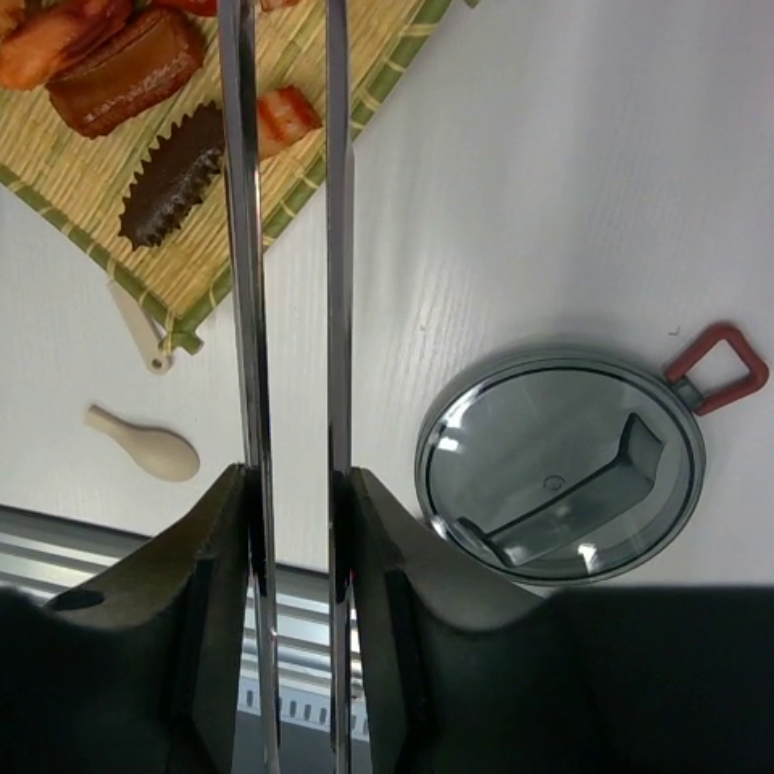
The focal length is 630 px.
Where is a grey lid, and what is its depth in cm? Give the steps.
Location: (560, 463)
Opposite edges: (416, 467), (703, 467)
Apparent size = 703 - 416 = 287 px
Physical size ~ 14.0 cm
Distance = focal length * physical size / apparent size = 630 * 14.0 / 287 = 30.7 cm
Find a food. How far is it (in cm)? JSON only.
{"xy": [147, 60], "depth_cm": 27.1}
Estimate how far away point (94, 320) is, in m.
0.359
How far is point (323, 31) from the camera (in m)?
0.265
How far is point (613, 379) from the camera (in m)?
0.300
